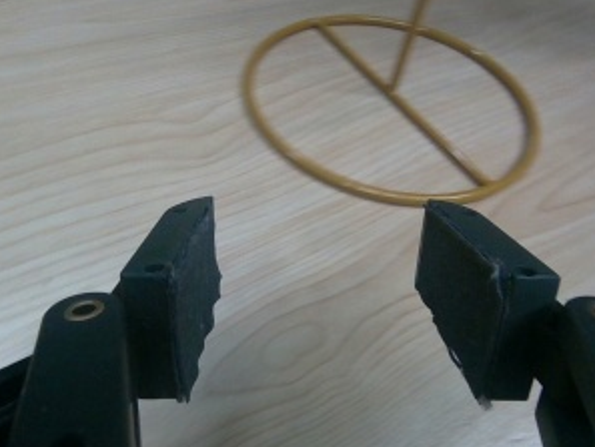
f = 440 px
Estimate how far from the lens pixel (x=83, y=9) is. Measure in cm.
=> 26.5 centimetres
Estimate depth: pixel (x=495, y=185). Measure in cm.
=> 20.6 centimetres
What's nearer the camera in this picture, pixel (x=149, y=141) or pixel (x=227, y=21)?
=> pixel (x=149, y=141)
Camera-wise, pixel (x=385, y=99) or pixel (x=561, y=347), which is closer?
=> pixel (x=561, y=347)
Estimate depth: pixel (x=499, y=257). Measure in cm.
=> 7.8 centimetres
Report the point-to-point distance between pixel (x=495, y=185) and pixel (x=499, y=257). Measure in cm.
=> 14.2 centimetres
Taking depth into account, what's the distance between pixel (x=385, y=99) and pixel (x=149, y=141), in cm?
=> 13.0 centimetres
